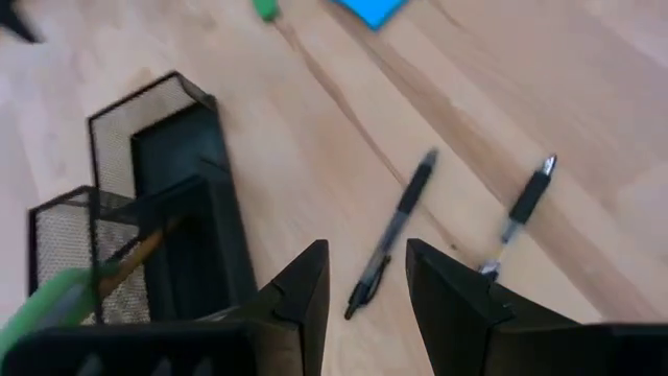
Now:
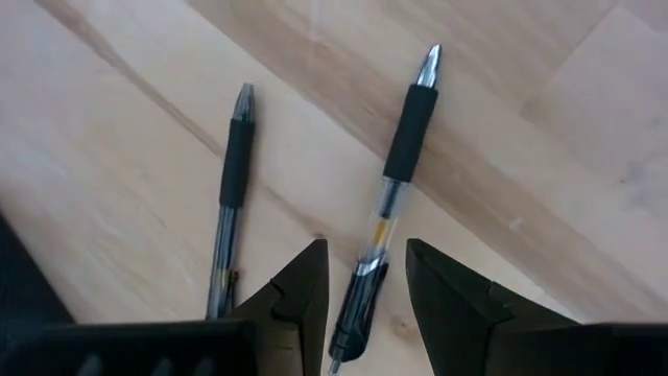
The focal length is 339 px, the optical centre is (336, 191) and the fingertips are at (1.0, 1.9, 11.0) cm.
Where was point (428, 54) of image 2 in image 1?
[548, 158]
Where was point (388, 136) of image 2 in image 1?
[514, 198]
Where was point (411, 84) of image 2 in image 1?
[535, 171]
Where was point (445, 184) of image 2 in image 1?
[545, 235]
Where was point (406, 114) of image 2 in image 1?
[529, 187]
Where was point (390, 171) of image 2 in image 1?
[513, 214]
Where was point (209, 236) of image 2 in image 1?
[377, 229]
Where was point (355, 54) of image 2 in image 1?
[503, 149]
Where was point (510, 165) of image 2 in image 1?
[591, 233]
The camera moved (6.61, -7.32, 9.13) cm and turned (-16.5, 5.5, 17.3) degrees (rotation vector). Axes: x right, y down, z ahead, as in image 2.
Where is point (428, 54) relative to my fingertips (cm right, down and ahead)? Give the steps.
Same point in image 1: (548, 158)
Lens distortion: small
Without the rotation = (548, 158) rotated by (16.5, -5.5, -17.3) degrees = (489, -2)
Shift in x = 489 - 428 = 61 px
Pixels from centre = 489 - 336 = 153 px
Depth = (focal length · move right - pixels from centre · move ahead) / shift = (339 · 6.61 - 153 · 9.13) / 61 = (2240.79 - 1396.89) / 61 = 843.9 / 61 = 13.8 cm
Right of the camera = (x - centre x) · depth / focal length = (428 - 336) · 13.8 / 339 = 3.7 cm
Down from the camera = (y - centre y) · depth / focal length = (54 - 191) · 13.8 / 339 = -5.6 cm
Offset = (right, down, depth) - fingertips = (3.7, -5.6, 13.8) - (1.0, 1.9, 11.0) = (2.7, -7.5, 2.8) cm
Would closing now pinch that exact spot? no
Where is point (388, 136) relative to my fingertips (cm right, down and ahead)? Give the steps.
Same point in image 1: (514, 198)
Lens distortion: small
Without the rotation = (514, 198) rotated by (16.5, -5.5, -17.3) degrees = (463, 51)
Shift in y = 51 - 136 = -85 px
Pixels from centre = 51 - 191 = -140 px
Depth = (focal length · move down - pixels from centre · move ahead) / shift = (339 · (-7.32) - (-140) · 9.13) / (-85) = (-2481.48 - (-1278.2)) / (-85) = -1203.28 / (-85) = 14.2 cm
Right of the camera = (x - centre x) · depth / focal length = (388 - 336) · 14.2 / 339 = 2.2 cm
Down from the camera = (y - centre y) · depth / focal length = (136 - 191) · 14.2 / 339 = -2.3 cm
Offset = (right, down, depth) - fingertips = (2.2, -2.3, 14.2) - (1.0, 1.9, 11.0) = (1.2, -4.2, 3.2) cm
Would closing now pinch that exact spot? no
